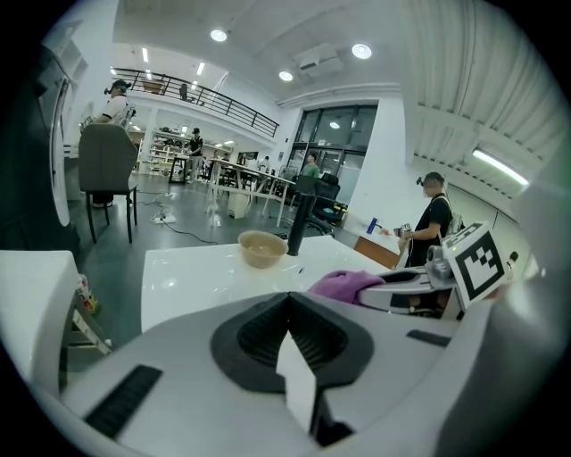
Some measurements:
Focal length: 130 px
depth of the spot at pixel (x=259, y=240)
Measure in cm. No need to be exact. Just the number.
33

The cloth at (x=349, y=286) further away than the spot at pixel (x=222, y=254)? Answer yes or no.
No.

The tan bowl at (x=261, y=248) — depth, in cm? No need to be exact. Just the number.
33

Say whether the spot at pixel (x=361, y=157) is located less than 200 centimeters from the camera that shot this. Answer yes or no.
No.

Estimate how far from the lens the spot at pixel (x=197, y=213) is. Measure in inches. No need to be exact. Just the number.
62

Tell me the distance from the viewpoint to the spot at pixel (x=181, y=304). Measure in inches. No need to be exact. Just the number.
5

